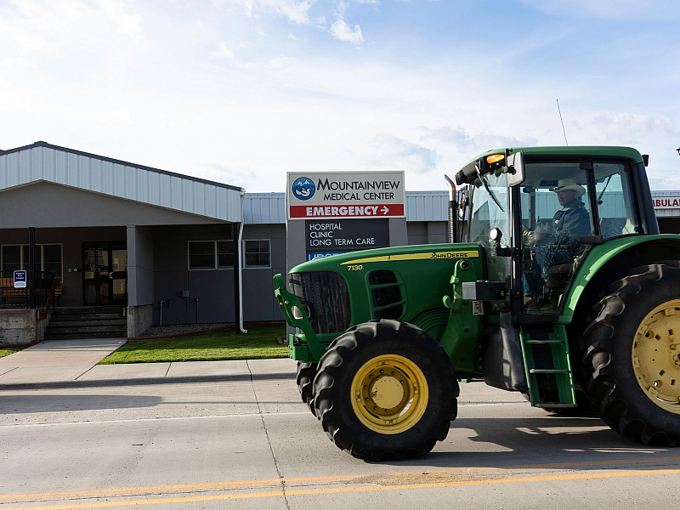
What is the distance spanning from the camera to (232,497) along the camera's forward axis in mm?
4682

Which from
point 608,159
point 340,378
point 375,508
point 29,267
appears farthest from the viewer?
point 29,267

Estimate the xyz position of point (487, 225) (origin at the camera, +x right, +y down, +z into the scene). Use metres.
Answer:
(1.55, -0.31, 6.57)

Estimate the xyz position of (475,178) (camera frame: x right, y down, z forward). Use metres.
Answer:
(1.49, -0.84, 6.87)

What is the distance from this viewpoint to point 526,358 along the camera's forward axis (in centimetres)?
573

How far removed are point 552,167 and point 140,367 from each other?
9517mm

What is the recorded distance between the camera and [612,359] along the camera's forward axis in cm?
561

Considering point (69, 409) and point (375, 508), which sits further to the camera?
point (69, 409)

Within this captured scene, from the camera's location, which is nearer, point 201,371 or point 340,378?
point 340,378

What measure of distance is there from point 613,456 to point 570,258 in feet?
6.26

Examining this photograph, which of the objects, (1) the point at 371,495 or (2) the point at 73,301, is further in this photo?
(2) the point at 73,301

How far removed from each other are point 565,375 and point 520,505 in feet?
5.52

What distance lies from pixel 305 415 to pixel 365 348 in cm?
281

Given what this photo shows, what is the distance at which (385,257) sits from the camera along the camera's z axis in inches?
252

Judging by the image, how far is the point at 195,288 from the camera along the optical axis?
22712 mm

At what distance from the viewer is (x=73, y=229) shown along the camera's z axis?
21.8 m

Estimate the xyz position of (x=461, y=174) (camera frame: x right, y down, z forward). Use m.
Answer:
(1.39, -0.91, 7.10)

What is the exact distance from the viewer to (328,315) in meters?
6.44

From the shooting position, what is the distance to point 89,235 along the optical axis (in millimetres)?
21863

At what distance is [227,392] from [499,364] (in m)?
5.55

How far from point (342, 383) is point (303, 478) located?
2.75ft

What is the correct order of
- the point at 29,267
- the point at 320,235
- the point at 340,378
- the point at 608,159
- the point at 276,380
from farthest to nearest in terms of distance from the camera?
1. the point at 29,267
2. the point at 320,235
3. the point at 276,380
4. the point at 608,159
5. the point at 340,378

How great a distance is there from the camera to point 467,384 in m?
10.4
